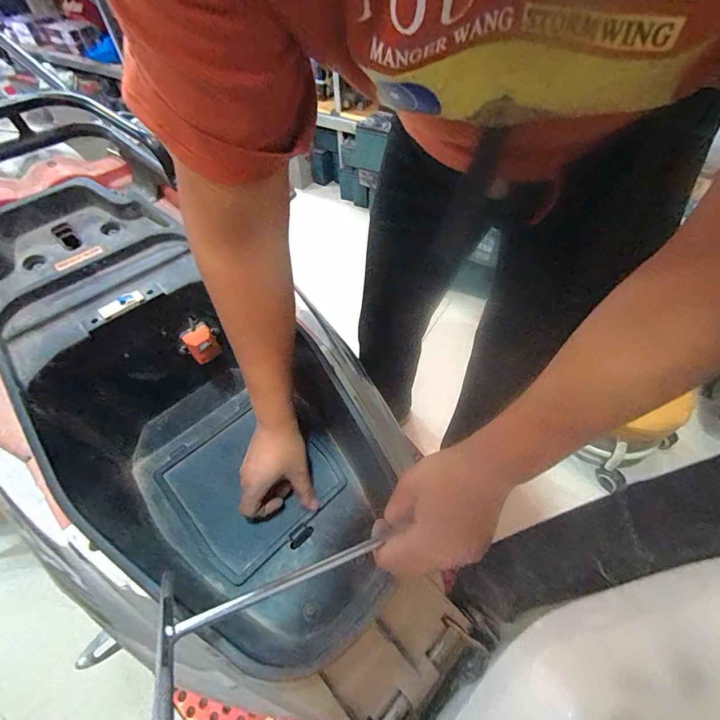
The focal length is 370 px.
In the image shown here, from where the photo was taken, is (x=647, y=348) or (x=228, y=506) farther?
(x=228, y=506)

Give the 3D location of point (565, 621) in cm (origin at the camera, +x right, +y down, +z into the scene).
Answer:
(12.2, 15.6, 22.0)

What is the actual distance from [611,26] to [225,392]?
0.55 meters

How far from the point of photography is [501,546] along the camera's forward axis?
291mm

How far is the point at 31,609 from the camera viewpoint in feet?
2.85

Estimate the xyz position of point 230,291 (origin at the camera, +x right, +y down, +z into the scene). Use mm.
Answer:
(-108, -57, 308)

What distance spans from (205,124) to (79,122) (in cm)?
45.7

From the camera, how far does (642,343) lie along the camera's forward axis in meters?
0.24

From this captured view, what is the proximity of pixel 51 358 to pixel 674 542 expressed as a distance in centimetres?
51.7

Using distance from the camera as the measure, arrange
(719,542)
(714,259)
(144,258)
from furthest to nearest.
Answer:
1. (144,258)
2. (714,259)
3. (719,542)

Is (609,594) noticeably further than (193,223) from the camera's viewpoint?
No

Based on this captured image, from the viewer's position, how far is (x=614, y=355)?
25.4 centimetres

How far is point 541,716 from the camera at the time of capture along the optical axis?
209mm

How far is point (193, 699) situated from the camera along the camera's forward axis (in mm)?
472

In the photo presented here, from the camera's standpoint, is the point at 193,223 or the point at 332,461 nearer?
the point at 193,223

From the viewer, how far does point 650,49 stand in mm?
165

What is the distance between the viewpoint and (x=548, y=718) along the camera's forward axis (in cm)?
20.7

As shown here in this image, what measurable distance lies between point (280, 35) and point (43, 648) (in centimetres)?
119.5

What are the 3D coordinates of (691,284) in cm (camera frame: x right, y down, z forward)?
(20.4, -4.7, 22.8)

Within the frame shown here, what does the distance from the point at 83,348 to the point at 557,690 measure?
19.46 inches

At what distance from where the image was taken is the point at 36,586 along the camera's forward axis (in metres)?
0.91

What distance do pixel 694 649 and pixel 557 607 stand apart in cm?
7.4

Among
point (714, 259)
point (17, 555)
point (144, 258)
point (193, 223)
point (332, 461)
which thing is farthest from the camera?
point (17, 555)
